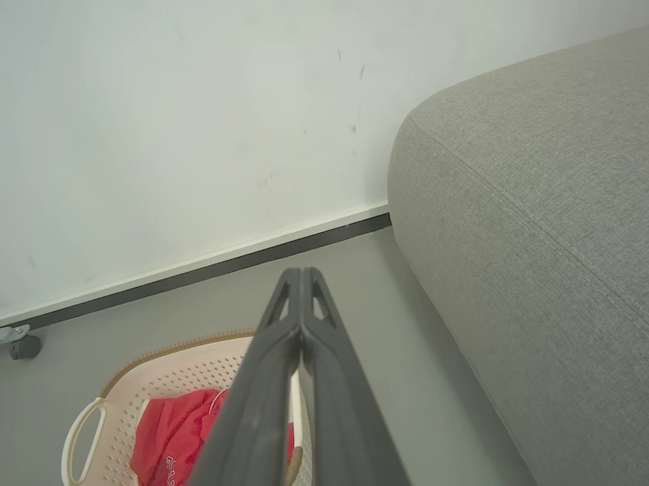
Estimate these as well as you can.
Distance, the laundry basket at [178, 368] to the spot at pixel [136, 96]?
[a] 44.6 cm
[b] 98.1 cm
[a] 44.6 cm
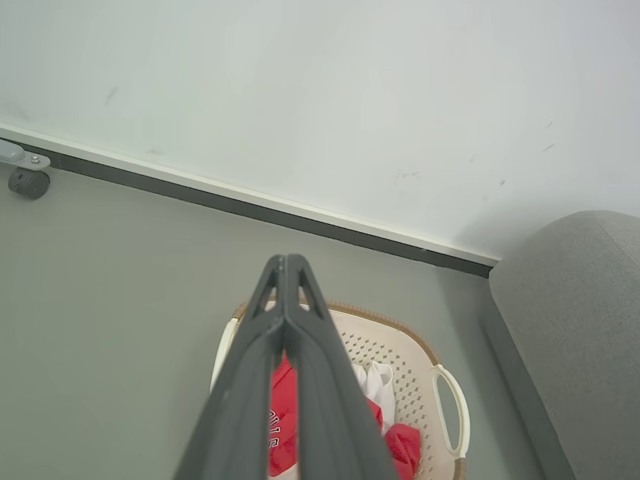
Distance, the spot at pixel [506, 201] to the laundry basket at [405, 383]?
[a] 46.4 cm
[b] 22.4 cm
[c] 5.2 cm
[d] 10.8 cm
[a] 46.4 cm
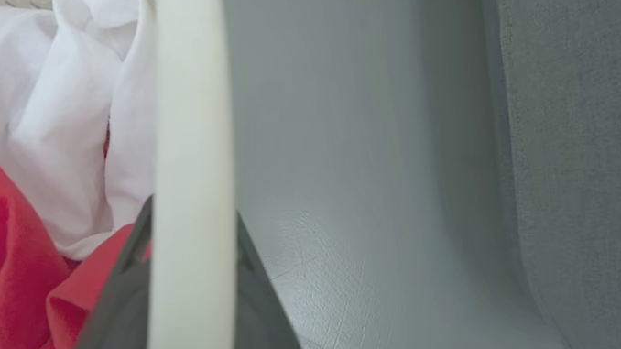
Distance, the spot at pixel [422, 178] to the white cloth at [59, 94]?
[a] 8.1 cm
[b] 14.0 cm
[b] 14.0 cm
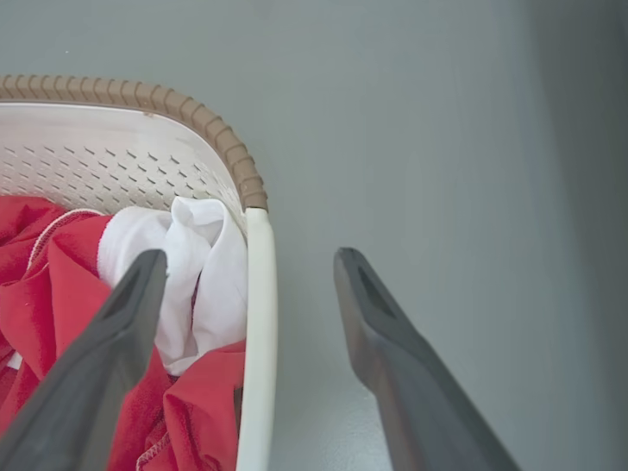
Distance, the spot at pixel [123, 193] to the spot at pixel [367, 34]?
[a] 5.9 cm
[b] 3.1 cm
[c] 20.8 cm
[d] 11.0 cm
[c] 20.8 cm
